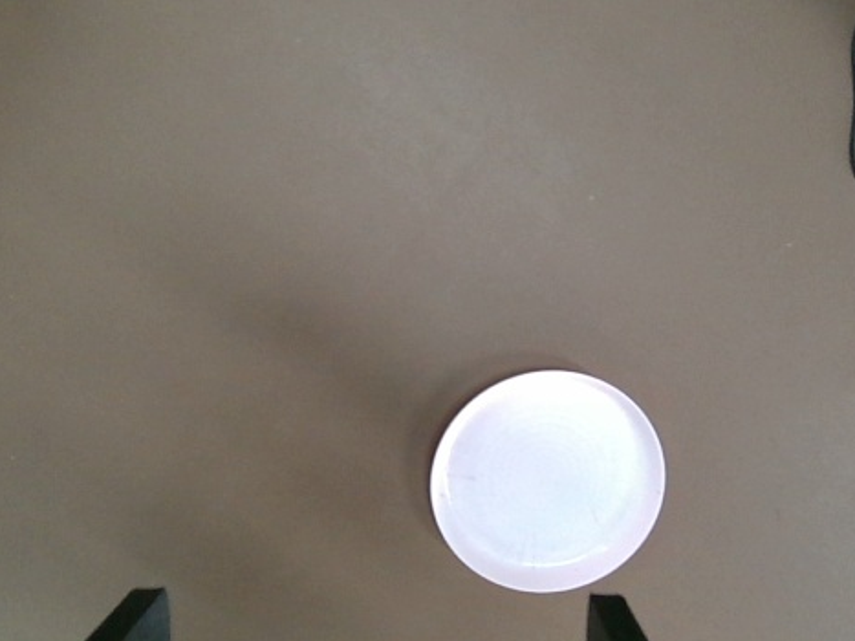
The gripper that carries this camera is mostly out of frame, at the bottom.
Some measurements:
> The pink plate at [548, 478] right of the gripper? Return a boolean.
True
> How far past the fingertips, in the pointing direction, is the pink plate at [548, 478]? Roughly is fine.
Roughly 398mm
